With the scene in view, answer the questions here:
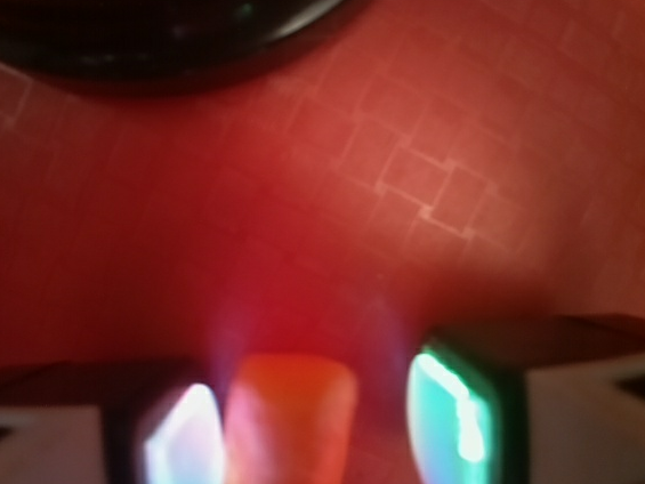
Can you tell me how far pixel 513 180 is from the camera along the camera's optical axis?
6.3 cm

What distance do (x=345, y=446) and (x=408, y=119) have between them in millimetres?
56

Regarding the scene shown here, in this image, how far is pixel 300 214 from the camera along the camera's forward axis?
0.197 ft

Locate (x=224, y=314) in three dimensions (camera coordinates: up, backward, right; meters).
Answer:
(-0.012, -0.060, -0.016)

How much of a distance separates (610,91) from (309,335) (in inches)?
2.67

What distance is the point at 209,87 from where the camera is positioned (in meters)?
0.055

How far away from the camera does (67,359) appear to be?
5.9cm

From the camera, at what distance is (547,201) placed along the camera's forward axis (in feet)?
0.209

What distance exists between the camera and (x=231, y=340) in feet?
0.200

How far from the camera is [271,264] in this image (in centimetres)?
6.0

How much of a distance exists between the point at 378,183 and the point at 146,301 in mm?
42

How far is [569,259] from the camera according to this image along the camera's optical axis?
0.065m

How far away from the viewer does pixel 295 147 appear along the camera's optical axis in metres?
0.059

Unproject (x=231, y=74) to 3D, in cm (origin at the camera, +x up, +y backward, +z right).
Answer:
(2.4, -5.3, -1.3)

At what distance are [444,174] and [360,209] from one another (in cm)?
1.5

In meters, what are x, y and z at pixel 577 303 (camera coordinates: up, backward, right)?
(-0.011, -0.066, 0.046)

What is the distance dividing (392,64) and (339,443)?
63 millimetres

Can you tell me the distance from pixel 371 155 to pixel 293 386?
1.56 inches
